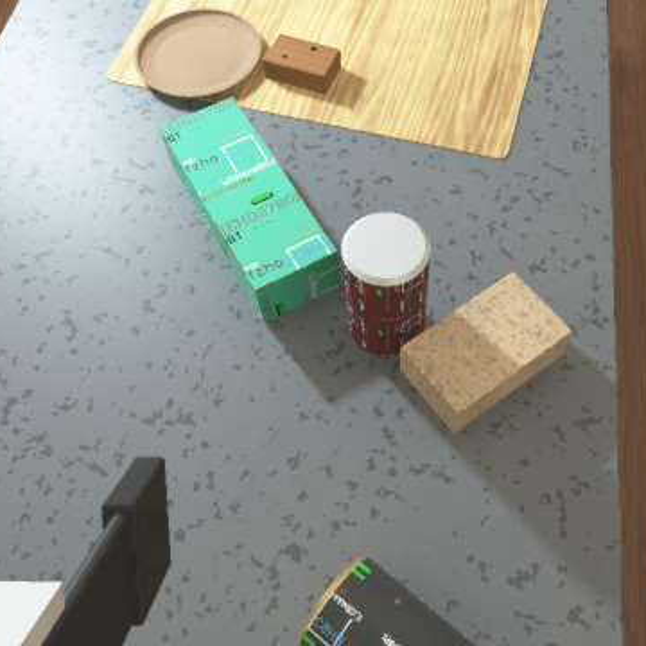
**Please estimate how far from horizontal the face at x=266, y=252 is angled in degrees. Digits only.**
0

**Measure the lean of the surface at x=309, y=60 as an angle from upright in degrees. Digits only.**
90

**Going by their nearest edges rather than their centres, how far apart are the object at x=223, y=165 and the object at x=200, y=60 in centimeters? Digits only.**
5.6

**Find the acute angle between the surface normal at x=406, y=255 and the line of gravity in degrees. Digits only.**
0

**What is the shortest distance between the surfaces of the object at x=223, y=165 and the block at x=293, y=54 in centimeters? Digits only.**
8.2

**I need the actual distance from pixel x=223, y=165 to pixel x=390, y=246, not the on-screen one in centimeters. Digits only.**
21.4

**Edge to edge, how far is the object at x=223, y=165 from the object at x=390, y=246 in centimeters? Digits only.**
2.5

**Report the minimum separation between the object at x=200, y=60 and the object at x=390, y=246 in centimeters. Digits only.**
28.8

